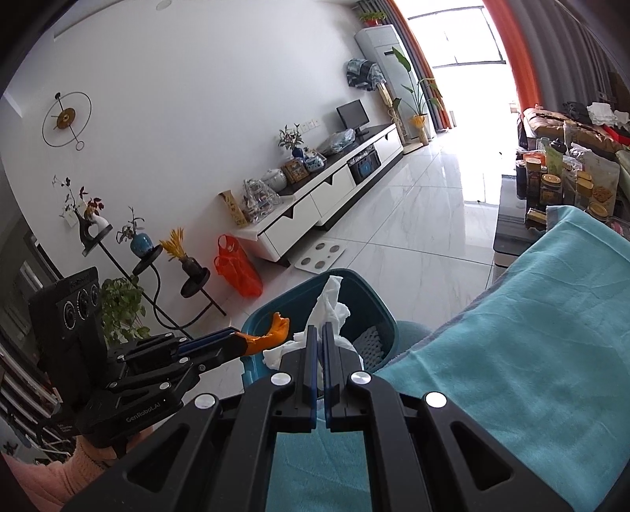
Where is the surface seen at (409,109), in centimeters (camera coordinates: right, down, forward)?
(105.3, -187.1, 216.1)

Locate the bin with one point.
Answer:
(378,303)

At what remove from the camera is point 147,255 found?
1044 millimetres

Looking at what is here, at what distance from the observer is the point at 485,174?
145.2 cm

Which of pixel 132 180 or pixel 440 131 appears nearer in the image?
pixel 132 180

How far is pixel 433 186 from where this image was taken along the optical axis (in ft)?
5.294

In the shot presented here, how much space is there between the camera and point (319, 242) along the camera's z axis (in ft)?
5.480

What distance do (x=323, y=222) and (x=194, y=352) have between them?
159.9 centimetres

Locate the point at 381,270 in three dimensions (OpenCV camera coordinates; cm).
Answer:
(33.1, -1.7, 122.4)

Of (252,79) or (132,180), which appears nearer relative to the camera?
(132,180)

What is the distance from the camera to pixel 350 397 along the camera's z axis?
0.074m

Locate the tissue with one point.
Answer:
(329, 305)

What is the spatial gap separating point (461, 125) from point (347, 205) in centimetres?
228.5

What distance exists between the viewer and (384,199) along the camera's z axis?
1.756 metres

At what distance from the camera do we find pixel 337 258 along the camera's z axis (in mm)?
1451

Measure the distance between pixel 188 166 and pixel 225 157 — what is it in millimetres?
273

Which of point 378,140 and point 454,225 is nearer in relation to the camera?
point 454,225

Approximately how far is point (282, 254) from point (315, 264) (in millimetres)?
229

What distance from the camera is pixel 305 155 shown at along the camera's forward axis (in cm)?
172.4
